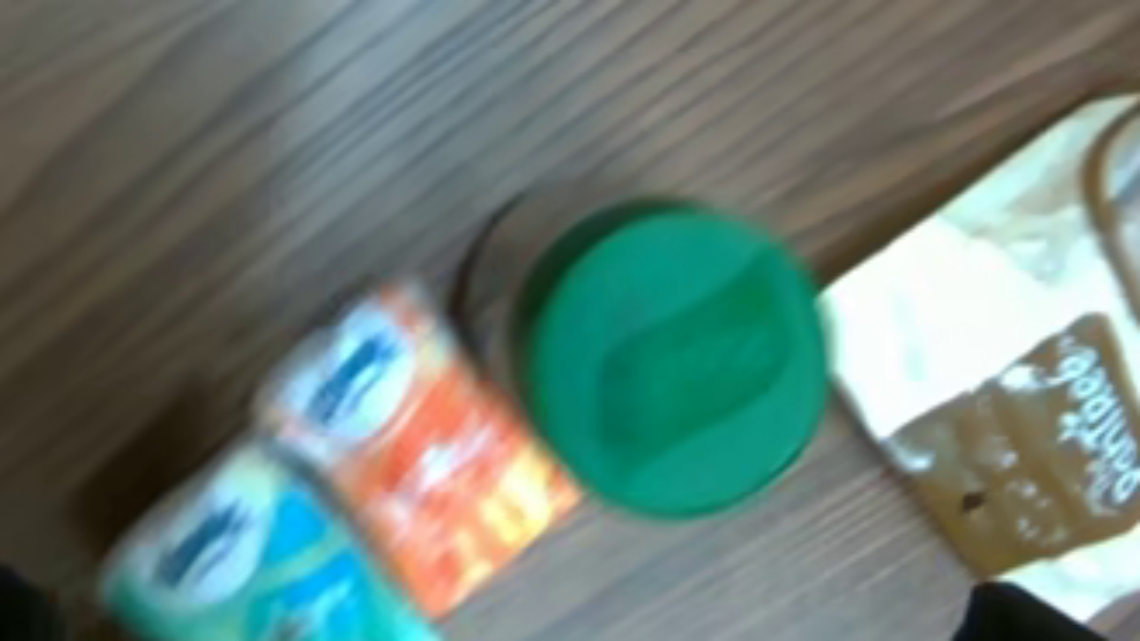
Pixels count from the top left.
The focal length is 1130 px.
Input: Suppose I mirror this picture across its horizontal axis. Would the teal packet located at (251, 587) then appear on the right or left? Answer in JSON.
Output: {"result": "left"}
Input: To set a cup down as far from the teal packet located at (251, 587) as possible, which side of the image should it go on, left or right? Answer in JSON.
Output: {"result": "right"}
